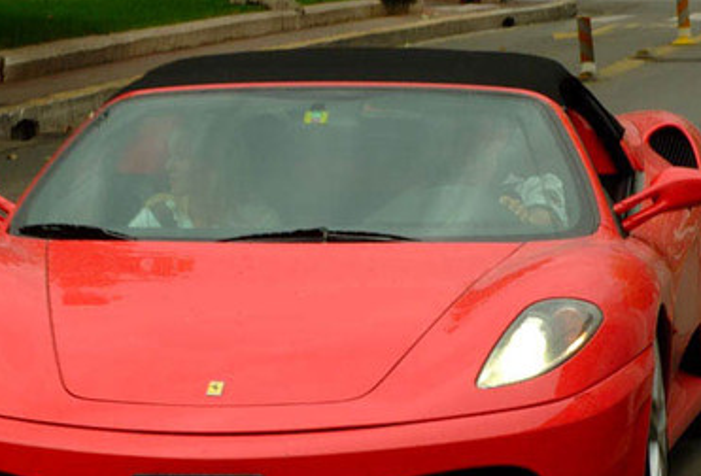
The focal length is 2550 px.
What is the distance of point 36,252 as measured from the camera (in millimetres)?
6300

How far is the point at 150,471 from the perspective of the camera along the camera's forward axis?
17.3 ft

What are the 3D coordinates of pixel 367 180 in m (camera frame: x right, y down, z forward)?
(0.04, -0.15, 6.51)

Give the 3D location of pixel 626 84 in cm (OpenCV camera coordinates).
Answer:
(244, -136, 2264)

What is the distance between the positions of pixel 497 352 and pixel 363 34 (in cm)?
2214

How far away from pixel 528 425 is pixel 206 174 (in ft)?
5.10

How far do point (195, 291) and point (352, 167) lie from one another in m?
0.83

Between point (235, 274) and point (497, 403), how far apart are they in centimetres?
85

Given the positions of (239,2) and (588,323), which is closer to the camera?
(588,323)

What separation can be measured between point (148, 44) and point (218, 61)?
17.8 meters

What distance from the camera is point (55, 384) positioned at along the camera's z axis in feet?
18.1

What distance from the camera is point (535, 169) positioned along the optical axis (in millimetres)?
6604

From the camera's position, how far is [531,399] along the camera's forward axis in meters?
5.41

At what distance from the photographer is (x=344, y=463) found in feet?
17.3

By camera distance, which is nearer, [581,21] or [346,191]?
[346,191]

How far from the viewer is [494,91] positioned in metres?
6.83

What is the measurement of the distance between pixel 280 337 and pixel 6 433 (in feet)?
2.12

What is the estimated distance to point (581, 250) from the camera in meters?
6.16

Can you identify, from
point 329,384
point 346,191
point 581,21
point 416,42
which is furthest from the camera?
point 416,42

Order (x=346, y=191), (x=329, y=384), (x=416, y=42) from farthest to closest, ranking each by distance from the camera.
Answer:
1. (x=416, y=42)
2. (x=346, y=191)
3. (x=329, y=384)

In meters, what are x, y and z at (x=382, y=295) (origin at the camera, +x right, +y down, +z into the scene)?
(0.07, 0.13, 5.81)

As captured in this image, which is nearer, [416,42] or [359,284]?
[359,284]

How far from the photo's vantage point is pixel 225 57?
7.24 m
